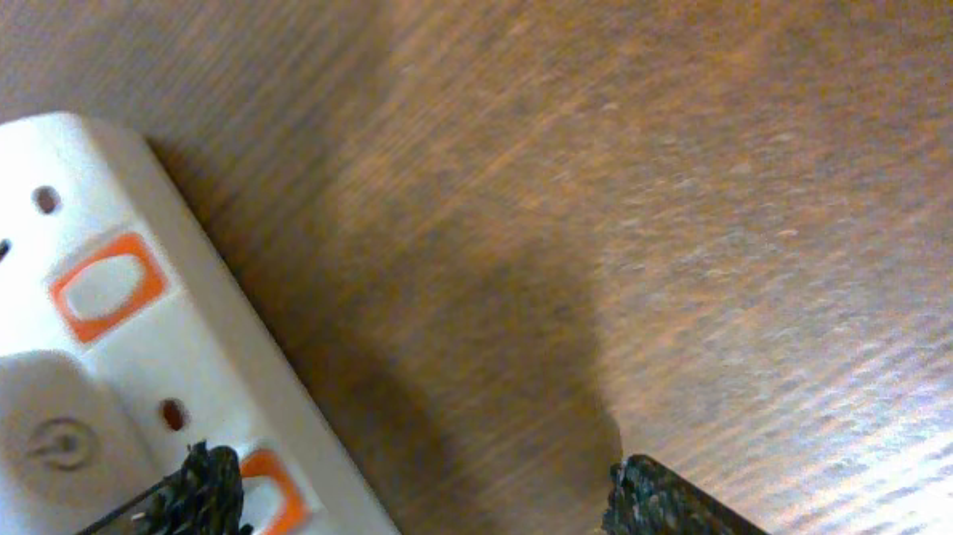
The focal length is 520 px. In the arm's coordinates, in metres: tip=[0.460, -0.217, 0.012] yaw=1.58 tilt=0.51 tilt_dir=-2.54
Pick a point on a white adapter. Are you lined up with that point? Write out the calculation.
White adapter: pixel (16, 423)
Spot straight below the gripper: (463, 443)
Gap right in the image ≈ -0.063 m
Gap up in the image ≈ 0.012 m
Image right, in the arm's axes = (cos(yaw), sin(yaw)) = (cos(1.58), sin(1.58)) = (-0.009, 1.000)
Image up, in the arm's axes = (-sin(yaw), cos(yaw)) = (-1.000, -0.009)
Move = gap right × image right + gap up × image up = -0.063 × (-0.009, 1.000) + 0.012 × (-1.000, -0.009) = (-0.011, -0.063) m
New position = tip + move = (0.460, -0.217) + (-0.011, -0.063) = (0.449, -0.280) m
Distance to move = √((-0.011)² + (-0.063)²) = 0.064 m
Lined up (within 0.02 m)? 0.064 ≥ 0.02, so no
